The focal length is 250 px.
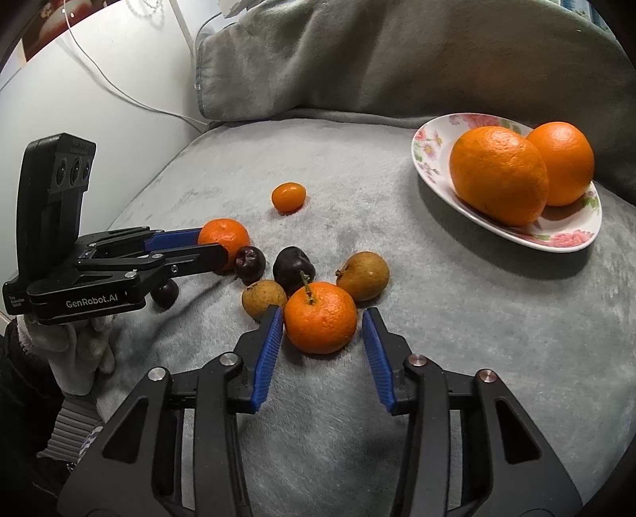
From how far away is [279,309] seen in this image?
0.114 m

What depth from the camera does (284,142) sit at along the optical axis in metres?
0.289

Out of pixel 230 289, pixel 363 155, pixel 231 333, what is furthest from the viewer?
pixel 363 155

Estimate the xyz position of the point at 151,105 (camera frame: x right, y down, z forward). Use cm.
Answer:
(-30.7, -26.5, 30.9)

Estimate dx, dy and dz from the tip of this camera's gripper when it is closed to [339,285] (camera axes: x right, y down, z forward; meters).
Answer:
(0.010, -0.018, 0.002)

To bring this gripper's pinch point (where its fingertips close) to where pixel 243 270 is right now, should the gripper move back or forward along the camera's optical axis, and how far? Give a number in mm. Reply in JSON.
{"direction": "forward", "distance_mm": 27}

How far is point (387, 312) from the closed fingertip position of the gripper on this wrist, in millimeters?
36

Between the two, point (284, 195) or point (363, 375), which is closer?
point (363, 375)

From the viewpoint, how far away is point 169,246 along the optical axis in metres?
0.171

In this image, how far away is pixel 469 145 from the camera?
113mm

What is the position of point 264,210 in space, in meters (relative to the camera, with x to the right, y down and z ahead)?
(-0.049, -0.035, 0.210)

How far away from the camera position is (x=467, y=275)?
0.419 ft

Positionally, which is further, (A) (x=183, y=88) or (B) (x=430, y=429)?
(A) (x=183, y=88)

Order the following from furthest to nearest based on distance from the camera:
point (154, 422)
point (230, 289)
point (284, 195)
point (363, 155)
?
1. point (363, 155)
2. point (284, 195)
3. point (230, 289)
4. point (154, 422)

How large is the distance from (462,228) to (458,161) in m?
0.049

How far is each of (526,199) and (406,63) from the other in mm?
203

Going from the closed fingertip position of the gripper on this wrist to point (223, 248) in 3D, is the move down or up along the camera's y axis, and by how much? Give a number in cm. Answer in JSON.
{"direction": "up", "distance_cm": 3.9}

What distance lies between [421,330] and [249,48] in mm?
409

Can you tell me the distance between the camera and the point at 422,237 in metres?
0.153

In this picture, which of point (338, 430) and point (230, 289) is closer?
point (338, 430)

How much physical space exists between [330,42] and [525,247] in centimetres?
28.6

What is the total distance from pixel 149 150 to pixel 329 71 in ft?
1.121

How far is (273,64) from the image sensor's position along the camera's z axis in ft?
0.884

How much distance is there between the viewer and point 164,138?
36.0cm

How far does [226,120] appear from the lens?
1.237 feet

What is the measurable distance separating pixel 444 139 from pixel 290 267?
0.178 metres

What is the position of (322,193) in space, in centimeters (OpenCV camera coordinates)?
(0.2, -4.9, 20.5)
